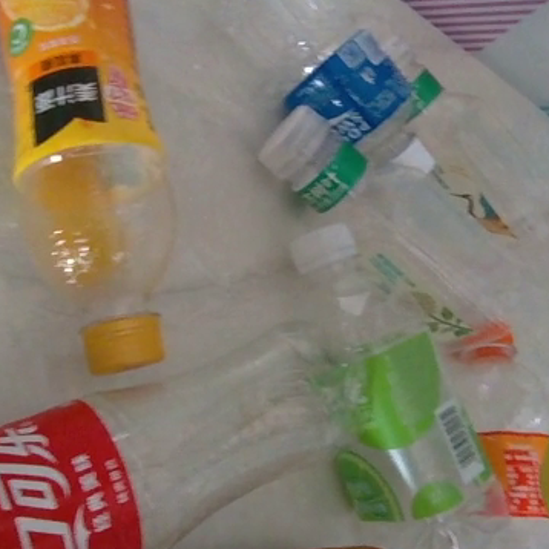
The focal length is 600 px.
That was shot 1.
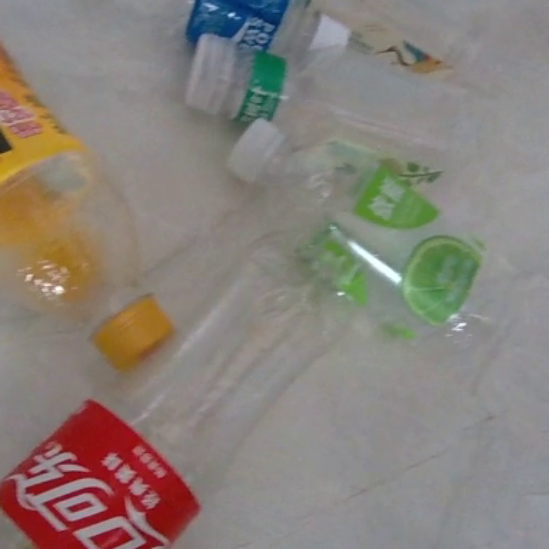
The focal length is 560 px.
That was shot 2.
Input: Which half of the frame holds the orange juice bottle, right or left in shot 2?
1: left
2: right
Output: 1: left
